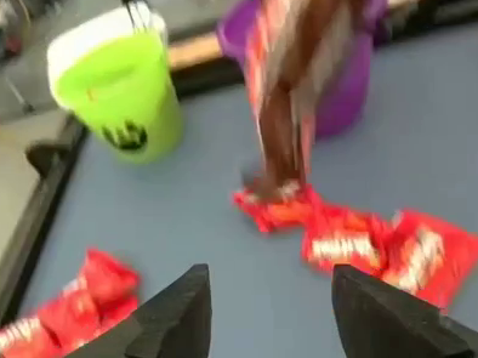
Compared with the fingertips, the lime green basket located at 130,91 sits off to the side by 135 mm left.
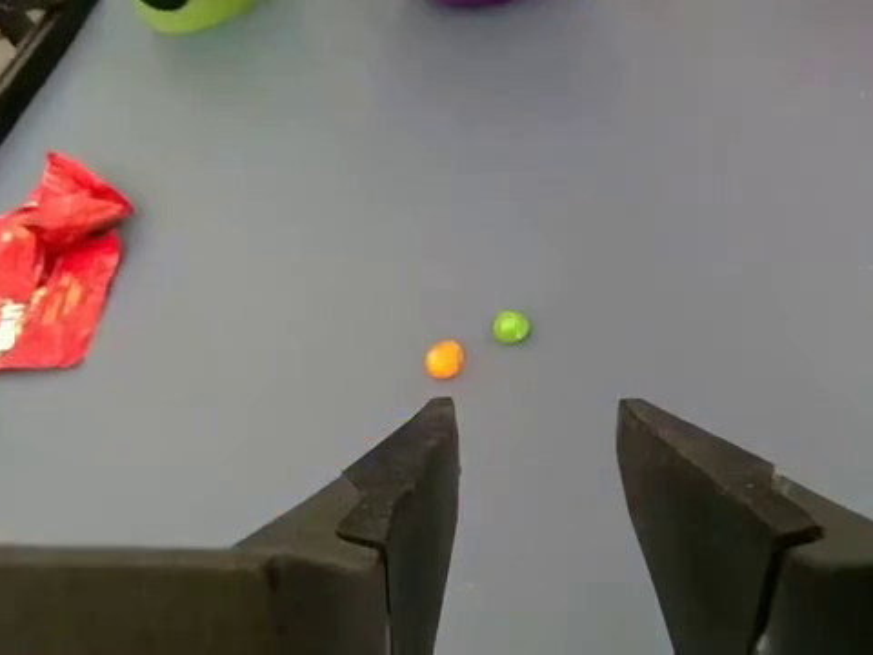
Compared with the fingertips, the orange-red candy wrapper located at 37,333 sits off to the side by 241 mm left.
